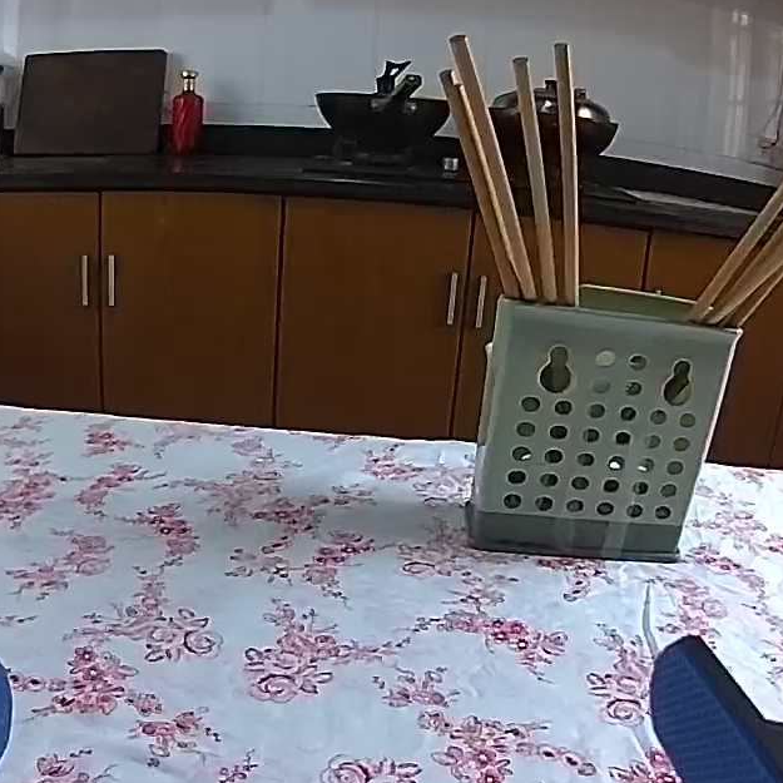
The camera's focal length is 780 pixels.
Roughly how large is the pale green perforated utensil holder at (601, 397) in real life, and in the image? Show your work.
Actual size ≈ 15.4 cm
Opposite edges: (585, 555), (622, 289)
Size in the image = √((622 − 585)² + (555 − 289)²) = 269 px
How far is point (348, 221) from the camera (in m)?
1.479
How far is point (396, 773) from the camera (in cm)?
26.2
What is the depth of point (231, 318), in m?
1.558
